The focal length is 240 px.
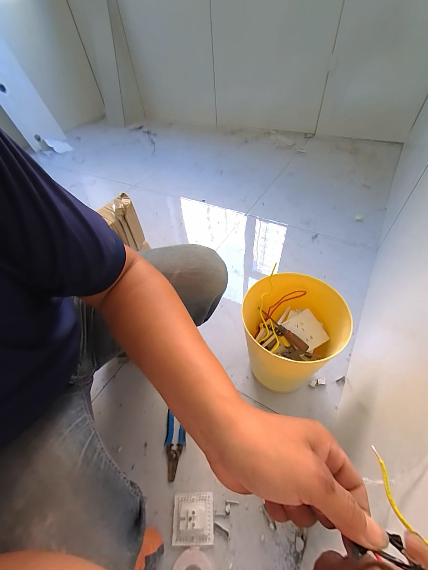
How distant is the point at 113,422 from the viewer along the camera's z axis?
25.65 inches

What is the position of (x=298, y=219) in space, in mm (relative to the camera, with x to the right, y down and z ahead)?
(419, -325, 1178)

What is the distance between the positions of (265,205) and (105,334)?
1.142 meters

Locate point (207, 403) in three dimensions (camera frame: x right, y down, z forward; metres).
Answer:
(-0.005, 0.104, 0.208)

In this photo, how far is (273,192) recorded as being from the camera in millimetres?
1414

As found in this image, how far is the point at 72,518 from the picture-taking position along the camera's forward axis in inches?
10.07

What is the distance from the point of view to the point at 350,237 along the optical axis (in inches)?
41.74

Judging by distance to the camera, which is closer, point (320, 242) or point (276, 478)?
point (276, 478)

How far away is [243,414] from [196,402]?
4.4cm

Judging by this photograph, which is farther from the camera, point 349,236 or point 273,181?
point 273,181

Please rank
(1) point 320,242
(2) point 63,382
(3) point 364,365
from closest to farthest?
1. (2) point 63,382
2. (3) point 364,365
3. (1) point 320,242

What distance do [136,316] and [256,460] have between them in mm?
180

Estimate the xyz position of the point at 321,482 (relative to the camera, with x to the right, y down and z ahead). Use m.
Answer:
(0.073, 0.135, 0.161)

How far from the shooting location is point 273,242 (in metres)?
1.408

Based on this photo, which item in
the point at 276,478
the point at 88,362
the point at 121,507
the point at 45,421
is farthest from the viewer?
the point at 88,362

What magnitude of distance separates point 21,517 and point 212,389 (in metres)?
0.258

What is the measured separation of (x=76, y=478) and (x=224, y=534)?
401 millimetres

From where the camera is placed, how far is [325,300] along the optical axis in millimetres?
569

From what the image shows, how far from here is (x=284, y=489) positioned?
16.3cm

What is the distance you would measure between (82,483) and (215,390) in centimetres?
23.2

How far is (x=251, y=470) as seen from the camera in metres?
0.172

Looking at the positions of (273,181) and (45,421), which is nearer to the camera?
(45,421)

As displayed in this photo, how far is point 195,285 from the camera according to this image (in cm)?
42.6
